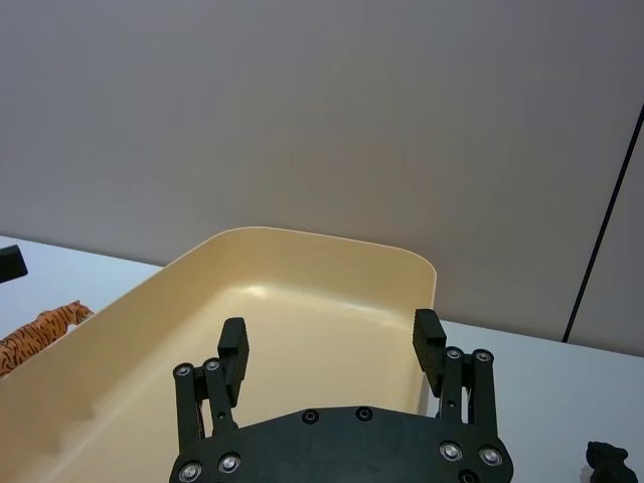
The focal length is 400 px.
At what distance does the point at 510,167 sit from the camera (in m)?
0.370

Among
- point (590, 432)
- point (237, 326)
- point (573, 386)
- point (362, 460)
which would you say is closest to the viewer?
point (362, 460)

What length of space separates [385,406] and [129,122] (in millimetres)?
411

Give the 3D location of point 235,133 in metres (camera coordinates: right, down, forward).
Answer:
(-0.095, -0.117, 0.427)

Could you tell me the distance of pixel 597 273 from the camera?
1.278 feet

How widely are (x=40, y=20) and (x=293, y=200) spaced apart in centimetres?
33.2

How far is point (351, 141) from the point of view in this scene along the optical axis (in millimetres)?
398

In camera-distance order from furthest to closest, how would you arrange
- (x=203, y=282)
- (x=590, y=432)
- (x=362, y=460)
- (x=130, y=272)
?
(x=130, y=272), (x=203, y=282), (x=590, y=432), (x=362, y=460)

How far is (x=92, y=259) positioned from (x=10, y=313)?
0.121 metres

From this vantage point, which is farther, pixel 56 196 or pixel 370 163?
pixel 56 196

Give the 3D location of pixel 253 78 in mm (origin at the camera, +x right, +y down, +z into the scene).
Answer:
(-71, -163, 394)

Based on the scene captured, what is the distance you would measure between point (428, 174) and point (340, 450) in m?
0.328

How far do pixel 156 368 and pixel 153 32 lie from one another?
0.332 m

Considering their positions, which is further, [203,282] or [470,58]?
[203,282]

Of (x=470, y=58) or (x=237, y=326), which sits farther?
(x=470, y=58)

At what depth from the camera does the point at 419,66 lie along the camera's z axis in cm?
35.1

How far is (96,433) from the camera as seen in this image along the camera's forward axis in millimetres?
305

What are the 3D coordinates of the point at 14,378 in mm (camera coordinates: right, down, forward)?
(-204, 91, 259)

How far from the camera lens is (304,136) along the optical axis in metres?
0.409

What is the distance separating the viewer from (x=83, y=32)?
16.37 inches

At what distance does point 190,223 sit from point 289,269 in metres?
0.141

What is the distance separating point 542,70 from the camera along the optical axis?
0.328 meters

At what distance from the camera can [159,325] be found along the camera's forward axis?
1.245 feet
